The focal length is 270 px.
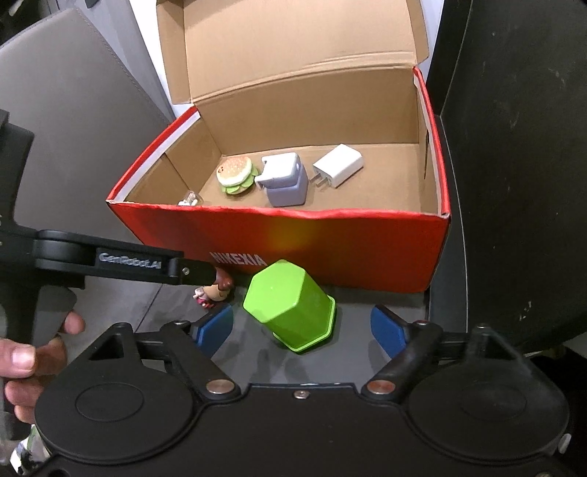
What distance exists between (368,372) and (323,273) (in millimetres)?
81

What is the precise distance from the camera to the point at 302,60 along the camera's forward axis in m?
0.251

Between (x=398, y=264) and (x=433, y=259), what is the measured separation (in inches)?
0.93

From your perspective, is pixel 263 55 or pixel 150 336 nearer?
pixel 150 336

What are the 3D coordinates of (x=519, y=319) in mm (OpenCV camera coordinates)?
(119, 41, 108)

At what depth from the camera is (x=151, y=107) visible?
0.316 metres

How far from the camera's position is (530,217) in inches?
4.61

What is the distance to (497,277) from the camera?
0.467ft

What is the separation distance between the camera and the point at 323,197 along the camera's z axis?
28.2 centimetres

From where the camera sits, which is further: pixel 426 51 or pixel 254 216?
pixel 426 51

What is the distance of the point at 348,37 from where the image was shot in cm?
22.1

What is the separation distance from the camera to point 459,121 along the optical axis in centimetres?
24.7

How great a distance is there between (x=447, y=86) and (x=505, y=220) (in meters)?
0.236

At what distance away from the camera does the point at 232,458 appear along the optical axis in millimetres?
36

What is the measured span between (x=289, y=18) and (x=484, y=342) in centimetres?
33.4

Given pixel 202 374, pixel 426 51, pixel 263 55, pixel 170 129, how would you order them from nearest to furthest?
pixel 202 374, pixel 426 51, pixel 263 55, pixel 170 129

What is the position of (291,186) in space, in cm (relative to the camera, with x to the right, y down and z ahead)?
(-0.9, -5.6, 26.7)
